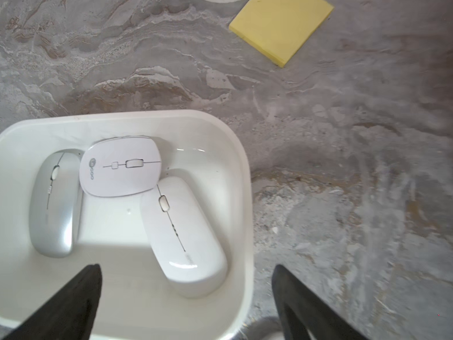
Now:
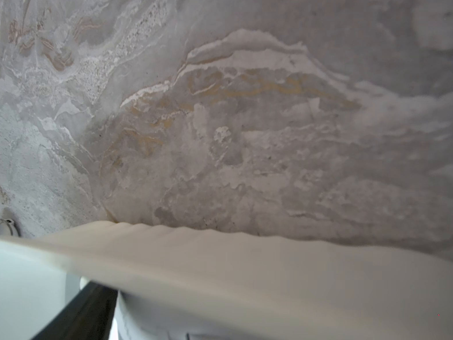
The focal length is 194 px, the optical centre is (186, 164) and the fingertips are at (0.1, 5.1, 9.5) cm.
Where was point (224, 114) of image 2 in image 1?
[148, 97]
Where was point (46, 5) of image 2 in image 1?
[50, 19]
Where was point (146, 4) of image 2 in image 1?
[118, 43]
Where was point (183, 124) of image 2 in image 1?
[129, 99]
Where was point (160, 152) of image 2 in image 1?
[115, 111]
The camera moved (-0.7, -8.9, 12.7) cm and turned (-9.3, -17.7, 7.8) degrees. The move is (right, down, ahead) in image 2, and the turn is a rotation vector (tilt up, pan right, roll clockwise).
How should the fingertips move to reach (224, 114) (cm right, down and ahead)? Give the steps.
Match in image 1: (148, 97)
Lens distortion: small, but non-square pixels can throw off triangulation
Estimated depth ≈ 10.5 cm
Right of the camera ≈ 2.0 cm
Down from the camera ≈ -2.5 cm
Offset = (right, down, depth) - fingertips = (2.0, -2.5, 10.5) - (0.1, 5.1, 9.5) = (1.9, -7.6, 1.0) cm
Would closing now pinch that exact spot? no
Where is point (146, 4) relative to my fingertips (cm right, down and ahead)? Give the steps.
Match in image 1: (118, 43)
Lens distortion: small, but non-square pixels can throw off triangulation
Estimated depth ≈ 12.6 cm
Right of the camera ≈ -2.6 cm
Down from the camera ≈ -9.7 cm
Offset = (right, down, depth) - fingertips = (-2.6, -9.7, 12.6) - (0.1, 5.1, 9.5) = (-2.7, -14.8, 3.1) cm
Would closing now pinch that exact spot? no
